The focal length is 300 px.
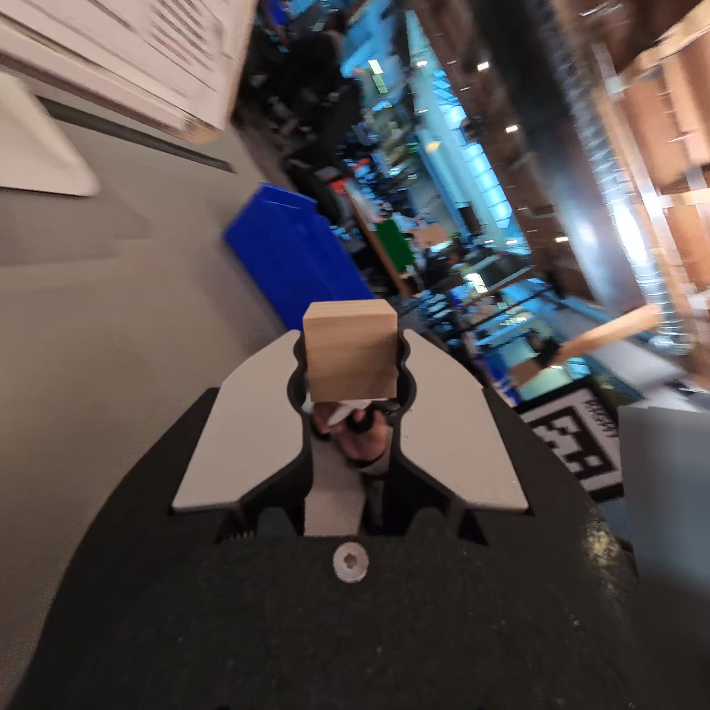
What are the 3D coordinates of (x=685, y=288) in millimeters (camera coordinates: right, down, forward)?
(3522, -712, 3176)

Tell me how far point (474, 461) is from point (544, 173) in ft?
15.868

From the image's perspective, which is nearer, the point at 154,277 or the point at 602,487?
the point at 154,277

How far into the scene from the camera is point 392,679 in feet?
0.125

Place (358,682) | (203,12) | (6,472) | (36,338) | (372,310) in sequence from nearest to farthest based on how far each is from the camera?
1. (358,682)
2. (372,310)
3. (6,472)
4. (36,338)
5. (203,12)

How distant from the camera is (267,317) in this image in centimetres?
45.5

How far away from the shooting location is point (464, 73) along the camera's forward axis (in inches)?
193.32

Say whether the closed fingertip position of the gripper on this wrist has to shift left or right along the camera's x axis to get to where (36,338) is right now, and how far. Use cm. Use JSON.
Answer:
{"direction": "left", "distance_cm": 22.1}

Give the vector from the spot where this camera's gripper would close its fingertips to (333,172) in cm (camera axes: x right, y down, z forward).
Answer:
(-21.4, -183.2, 286.9)

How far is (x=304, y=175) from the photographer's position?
77.97 inches

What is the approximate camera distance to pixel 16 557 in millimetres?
156

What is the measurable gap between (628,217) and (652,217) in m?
0.198

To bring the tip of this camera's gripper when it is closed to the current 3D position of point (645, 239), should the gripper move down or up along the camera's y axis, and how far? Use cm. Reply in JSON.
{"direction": "up", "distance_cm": 118.6}

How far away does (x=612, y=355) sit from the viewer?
4.584 meters

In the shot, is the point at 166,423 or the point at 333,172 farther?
the point at 333,172

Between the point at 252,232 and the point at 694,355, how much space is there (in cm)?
525.0

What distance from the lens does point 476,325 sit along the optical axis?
3.891 m

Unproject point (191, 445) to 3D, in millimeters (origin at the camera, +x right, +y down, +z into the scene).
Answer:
(-40, 22, 74)

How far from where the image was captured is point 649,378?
13.257ft

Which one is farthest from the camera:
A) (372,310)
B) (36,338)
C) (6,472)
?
(36,338)

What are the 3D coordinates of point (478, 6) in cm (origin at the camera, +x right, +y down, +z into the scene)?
(134.6, -379.8, 324.2)

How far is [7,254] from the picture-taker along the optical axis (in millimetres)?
217

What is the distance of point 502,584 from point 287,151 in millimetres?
4495

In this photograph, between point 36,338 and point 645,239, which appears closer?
point 36,338

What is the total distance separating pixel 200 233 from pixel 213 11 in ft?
0.746

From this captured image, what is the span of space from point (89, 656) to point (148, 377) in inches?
10.38

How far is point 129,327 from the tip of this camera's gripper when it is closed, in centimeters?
23.6
